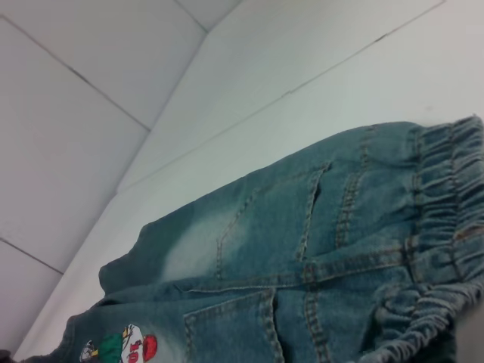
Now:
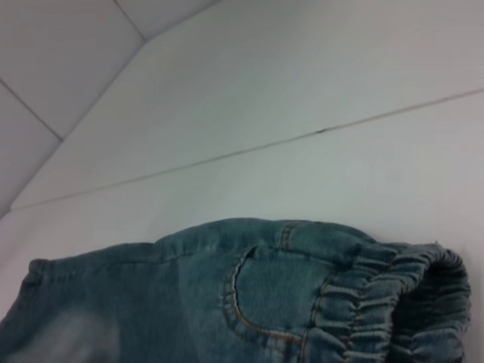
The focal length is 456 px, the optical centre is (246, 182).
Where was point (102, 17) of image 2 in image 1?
[167, 16]
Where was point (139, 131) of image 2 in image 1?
[215, 100]
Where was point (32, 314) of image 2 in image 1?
[152, 251]
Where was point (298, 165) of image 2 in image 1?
[361, 73]
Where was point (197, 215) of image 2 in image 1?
[276, 140]
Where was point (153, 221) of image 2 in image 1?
[240, 157]
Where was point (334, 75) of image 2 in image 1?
out of view
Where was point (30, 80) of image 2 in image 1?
[116, 81]
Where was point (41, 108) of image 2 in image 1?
[129, 104]
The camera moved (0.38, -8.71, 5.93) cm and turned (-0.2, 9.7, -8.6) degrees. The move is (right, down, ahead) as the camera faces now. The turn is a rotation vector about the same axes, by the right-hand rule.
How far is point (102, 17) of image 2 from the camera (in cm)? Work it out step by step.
Same point in image 1: (167, 16)
Lens distortion: small
With the camera's turn undone = (167, 16) rotated by (0.2, -9.7, 8.6) degrees = (112, -9)
Parallax in y = -9 − 17 = -26 px
Pixels from centre = -9 − 182 = -191 px
Depth = (focal length × move down − pixels from centre × move ahead) / parallax = (456 × (-8.71) − (-191) × 5.93) / (-26) = (-3971.76 − (-1132.63)) / (-26) = -2839.13 / (-26) = 109.2 cm
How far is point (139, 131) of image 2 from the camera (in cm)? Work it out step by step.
Same point in image 1: (215, 100)
Lens distortion: small
With the camera's turn undone = (215, 100) rotated by (0.2, -9.7, 8.6) degrees = (149, 87)
Parallax in y = 87 − 131 = -44 px
Pixels from centre = 87 − 182 = -95 px
Depth = (focal length × move down − pixels from centre × move ahead) / parallax = (456 × (-8.71) − (-95) × 5.93) / (-44) = (-3971.76 − (-563.35)) / (-44) = -3408.41 / (-44) = 77.5 cm
